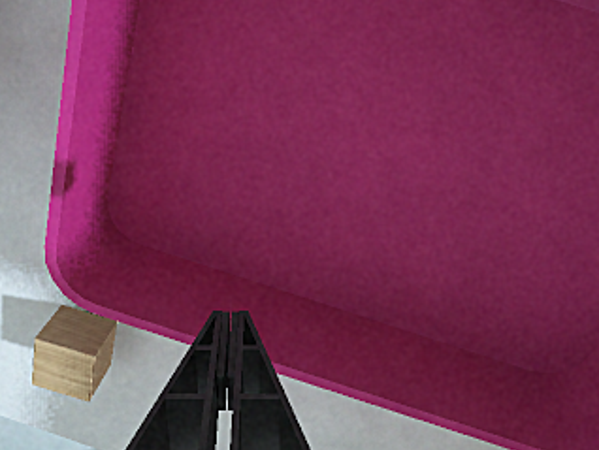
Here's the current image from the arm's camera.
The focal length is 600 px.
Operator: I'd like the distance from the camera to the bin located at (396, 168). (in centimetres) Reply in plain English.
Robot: The camera is 32.1 cm from the bin located at (396, 168).
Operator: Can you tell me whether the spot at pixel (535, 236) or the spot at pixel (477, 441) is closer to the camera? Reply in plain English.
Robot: The spot at pixel (535, 236) is closer.
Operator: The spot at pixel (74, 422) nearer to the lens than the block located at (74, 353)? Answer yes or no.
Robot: no
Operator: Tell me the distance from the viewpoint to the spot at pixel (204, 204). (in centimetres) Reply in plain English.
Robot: It's about 34.0 cm away.
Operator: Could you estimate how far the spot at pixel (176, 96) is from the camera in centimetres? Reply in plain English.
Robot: It's 31.5 cm away.
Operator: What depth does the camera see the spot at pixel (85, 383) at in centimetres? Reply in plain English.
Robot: Roughly 36.1 cm.
